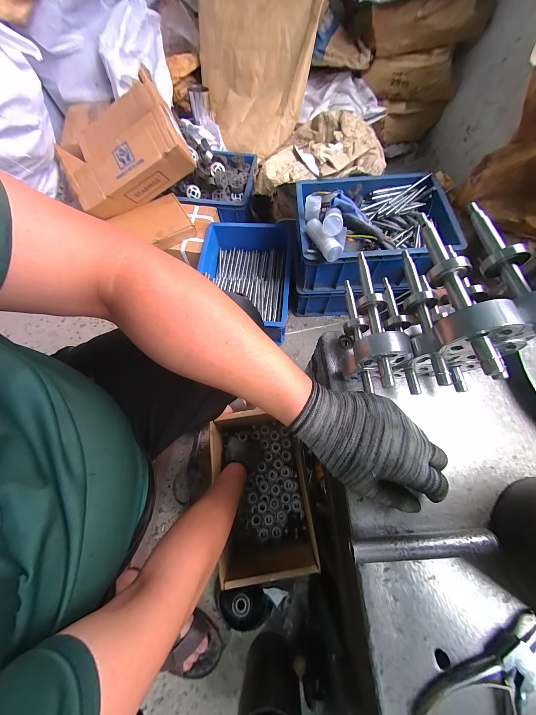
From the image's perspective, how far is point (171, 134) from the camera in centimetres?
66.3

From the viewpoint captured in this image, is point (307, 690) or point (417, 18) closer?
point (307, 690)

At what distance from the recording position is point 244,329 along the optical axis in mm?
247

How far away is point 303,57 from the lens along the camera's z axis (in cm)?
98.0

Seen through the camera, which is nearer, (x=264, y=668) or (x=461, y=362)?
(x=461, y=362)

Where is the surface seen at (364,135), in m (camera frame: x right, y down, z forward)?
(0.307, -0.710, 0.764)

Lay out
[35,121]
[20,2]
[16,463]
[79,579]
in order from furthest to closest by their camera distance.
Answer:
[20,2]
[35,121]
[79,579]
[16,463]

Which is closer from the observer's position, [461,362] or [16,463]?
[16,463]

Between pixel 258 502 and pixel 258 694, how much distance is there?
303mm

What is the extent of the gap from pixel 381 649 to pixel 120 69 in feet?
5.74

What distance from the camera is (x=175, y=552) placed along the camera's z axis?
0.978 feet

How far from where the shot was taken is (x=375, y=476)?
21.9cm

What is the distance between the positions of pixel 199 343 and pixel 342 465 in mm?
183

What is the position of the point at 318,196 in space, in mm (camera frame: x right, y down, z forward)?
(127, -405, 601)

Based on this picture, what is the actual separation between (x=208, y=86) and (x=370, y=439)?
5.177ft

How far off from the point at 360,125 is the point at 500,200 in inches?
19.35

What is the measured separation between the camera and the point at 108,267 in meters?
0.20

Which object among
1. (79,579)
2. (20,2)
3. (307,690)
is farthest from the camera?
(20,2)

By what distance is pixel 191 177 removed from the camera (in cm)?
88.7

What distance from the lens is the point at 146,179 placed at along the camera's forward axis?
2.474 feet

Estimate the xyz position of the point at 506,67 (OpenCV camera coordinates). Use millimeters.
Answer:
(822, -1001, 825)

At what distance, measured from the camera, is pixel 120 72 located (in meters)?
0.95

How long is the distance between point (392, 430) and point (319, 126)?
3.443ft
